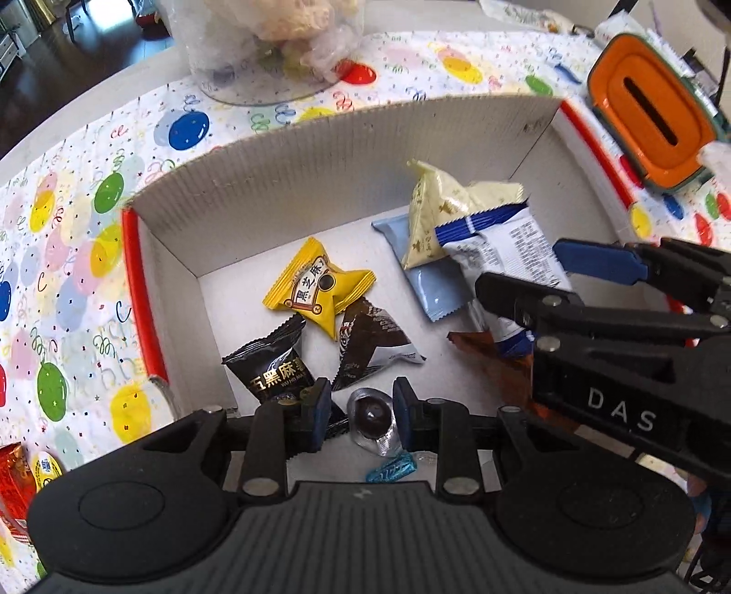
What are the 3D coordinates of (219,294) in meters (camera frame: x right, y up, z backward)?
(-0.101, 0.008, -0.229)

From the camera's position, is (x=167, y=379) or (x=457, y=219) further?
(x=457, y=219)

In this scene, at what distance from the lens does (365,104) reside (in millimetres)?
285

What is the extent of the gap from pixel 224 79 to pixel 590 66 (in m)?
0.522

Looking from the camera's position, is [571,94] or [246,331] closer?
[246,331]

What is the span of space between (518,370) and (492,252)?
65mm

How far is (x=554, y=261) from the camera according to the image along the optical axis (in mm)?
167

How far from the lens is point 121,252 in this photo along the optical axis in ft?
0.760

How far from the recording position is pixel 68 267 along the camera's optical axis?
225 mm

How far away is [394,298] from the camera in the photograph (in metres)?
0.238

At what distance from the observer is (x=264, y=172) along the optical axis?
0.165 m

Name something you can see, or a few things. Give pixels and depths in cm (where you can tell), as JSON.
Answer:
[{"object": "cream packet", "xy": [438, 210], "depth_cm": 18.4}, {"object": "black packet", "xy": [274, 370], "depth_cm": 19.2}, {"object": "yellow packet", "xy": [320, 288], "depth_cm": 21.1}, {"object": "silver foil chocolate", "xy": [372, 422], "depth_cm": 19.7}, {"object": "dark triangular packet", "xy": [370, 342], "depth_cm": 19.0}, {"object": "red packet", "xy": [18, 475]}]

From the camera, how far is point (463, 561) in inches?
1.62

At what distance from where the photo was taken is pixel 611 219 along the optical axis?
0.578ft

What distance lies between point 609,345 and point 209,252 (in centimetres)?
21.9

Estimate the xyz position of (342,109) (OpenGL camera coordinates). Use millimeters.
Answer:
(-18, 181, -281)

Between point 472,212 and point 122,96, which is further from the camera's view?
point 122,96

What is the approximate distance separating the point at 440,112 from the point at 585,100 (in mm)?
344
